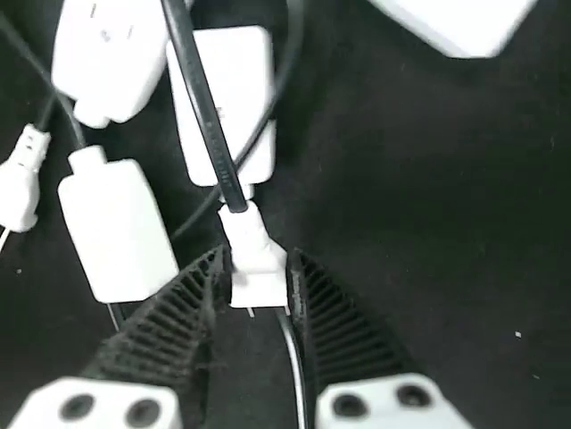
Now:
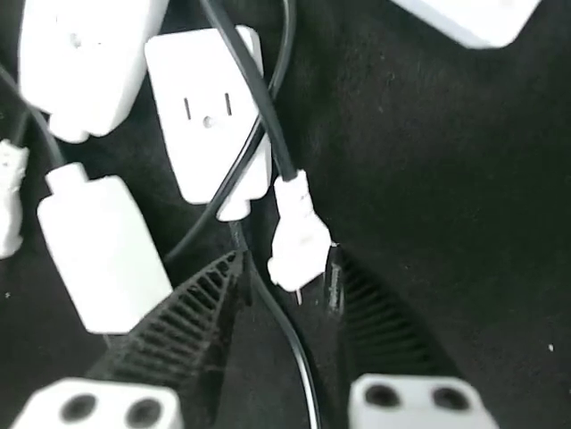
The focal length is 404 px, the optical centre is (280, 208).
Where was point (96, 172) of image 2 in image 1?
[115, 155]
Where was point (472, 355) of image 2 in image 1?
[448, 338]
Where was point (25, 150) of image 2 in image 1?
[47, 135]
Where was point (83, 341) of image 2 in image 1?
[92, 313]
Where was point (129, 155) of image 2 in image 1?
[144, 141]
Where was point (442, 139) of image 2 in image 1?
[426, 139]
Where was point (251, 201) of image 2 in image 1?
[255, 185]
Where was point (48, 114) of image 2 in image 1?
[74, 100]
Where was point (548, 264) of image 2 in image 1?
[518, 256]
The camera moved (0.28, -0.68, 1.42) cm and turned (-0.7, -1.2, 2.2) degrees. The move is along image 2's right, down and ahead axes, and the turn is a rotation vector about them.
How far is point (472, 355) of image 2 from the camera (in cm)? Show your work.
Same point in image 1: (448, 338)
Lens distortion: small
Corrected for the turn = (448, 338) rotated by (0.7, 1.2, -2.2) degrees = (462, 327)
Disparity in y = 327 − 355 = -28 px
Pixels from centre = 327 − 208 = 119 px
Depth = (focal length × move down − pixels from centre × move ahead) ÷ disparity = (404 × (-0.68) − 119 × 1.42) ÷ (-28) = (-274.72 − 168.98) ÷ (-28) = -443.7 ÷ (-28) = 15.8 cm
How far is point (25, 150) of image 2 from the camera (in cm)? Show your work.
Same point in image 1: (47, 135)
Lens distortion: small
Corrected for the turn = (47, 135) rotated by (0.7, 1.2, -2.2) degrees = (55, 140)
Disparity in x = 55 − 25 = 30 px
Pixels from centre = 55 − 280 = -225 px
Depth = (focal length × move right − pixels from centre × move ahead) ÷ disparity = (404 × 0.28 − (-225) × 1.42) ÷ 30 = (113.12 − (-319.5)) ÷ 30 = 432.62 ÷ 30 = 14.4 cm
